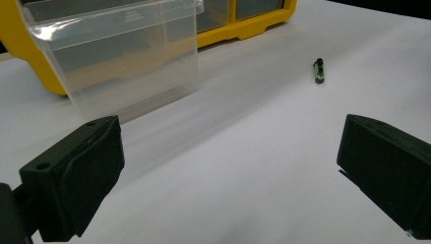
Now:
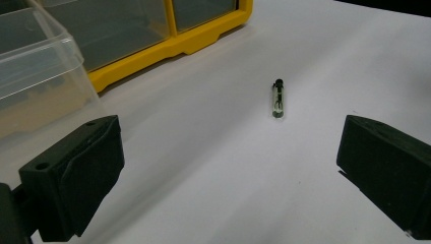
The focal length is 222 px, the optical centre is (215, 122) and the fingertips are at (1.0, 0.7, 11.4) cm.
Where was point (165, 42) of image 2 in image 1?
[224, 26]
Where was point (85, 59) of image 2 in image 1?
[168, 31]
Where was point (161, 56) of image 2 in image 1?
[221, 37]
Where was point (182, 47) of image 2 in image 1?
[237, 32]
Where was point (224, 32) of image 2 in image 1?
[270, 25]
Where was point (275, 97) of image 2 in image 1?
[317, 70]
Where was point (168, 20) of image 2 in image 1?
[230, 10]
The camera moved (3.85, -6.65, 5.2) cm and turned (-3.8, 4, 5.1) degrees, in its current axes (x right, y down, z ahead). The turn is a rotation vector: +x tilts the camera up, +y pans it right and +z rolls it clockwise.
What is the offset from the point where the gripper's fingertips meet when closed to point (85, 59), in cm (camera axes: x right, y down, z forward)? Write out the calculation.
Match in image 1: (168, 31)
Lens distortion: small
Corrected for the turn = (168, 31) rotated by (3.8, -4, -5.1) degrees = (141, 17)
Shift in x = 141 - 85 = 56 px
Pixels from centre = 141 - 215 = -74 px
Depth = (focal length × move right - pixels from centre × move ahead) / shift = (222 × 3.85 - (-74) × 5.2) / 56 = (854.7 - (-384.8)) / 56 = 1239.5 / 56 = 22.1 cm
Right of the camera ≈ -13.1 cm
Down from the camera ≈ -6.3 cm
From the fingertips = (right, down, depth) - fingertips = (-13.1, -6.3, 22.1) - (1.0, 0.7, 11.4) = (-14.1, -7.0, 10.7) cm
Between the fingers? no
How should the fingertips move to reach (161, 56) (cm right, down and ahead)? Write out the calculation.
Match in image 1: (221, 37)
Lens distortion: small
Corrected for the turn = (221, 37) rotated by (3.8, -4, -5.1) degrees = (197, 20)
Shift in x = 197 - 161 = 36 px
Pixels from centre = 197 - 215 = -18 px
Depth = (focal length × move right - pixels from centre × move ahead) / shift = (222 × 3.85 - (-18) × 5.2) / 36 = (854.7 - (-93.6)) / 36 = 948.3 / 36 = 26.3 cm
Right of the camera = (x - centre x) × depth / focal length = (161 - 215) × 26.3 / 222 = -6.4 cm
Down from the camera = (y - centre y) × depth / focal length = (56 - 122) × 26.3 / 222 = -7.8 cm
From the fingertips = (right, down, depth) - fingertips = (-6.4, -7.8, 26.3) - (1.0, 0.7, 11.4) = (-7.4, -8.5, 14.9) cm
Between the fingers? no
